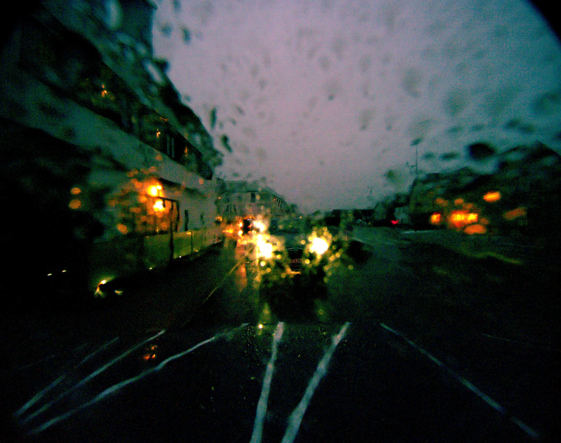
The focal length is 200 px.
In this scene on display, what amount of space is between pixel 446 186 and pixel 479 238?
3272cm

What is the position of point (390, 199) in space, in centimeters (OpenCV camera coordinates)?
(4097, -920, 7434)

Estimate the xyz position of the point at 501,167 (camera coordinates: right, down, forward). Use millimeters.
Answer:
(31182, -8017, 27911)

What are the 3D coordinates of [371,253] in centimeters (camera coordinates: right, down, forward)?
(387, 129, 844)

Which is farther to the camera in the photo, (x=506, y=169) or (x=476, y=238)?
(x=506, y=169)

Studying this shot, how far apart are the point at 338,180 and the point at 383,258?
12.4 ft

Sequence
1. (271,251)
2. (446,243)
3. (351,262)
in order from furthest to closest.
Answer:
(446,243)
(351,262)
(271,251)

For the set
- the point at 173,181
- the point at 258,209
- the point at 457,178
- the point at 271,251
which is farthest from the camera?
the point at 258,209

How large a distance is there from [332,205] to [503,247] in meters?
8.20

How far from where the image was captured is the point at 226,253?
997 cm

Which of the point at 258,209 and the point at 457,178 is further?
the point at 258,209

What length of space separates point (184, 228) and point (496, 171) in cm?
4059

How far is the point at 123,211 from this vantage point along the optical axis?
683 centimetres

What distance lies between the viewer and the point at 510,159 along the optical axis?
2807cm

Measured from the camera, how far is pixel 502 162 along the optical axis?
28947mm

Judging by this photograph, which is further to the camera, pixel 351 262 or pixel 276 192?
pixel 276 192

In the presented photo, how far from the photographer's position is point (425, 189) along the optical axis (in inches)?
1743

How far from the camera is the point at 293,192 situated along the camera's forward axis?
4.98 m

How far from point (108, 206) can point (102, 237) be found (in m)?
0.98

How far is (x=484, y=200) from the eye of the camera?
28.7 m

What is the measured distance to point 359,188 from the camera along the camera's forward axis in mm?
8444

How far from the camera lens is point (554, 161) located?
27.0 meters

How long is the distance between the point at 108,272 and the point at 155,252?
1.39 metres
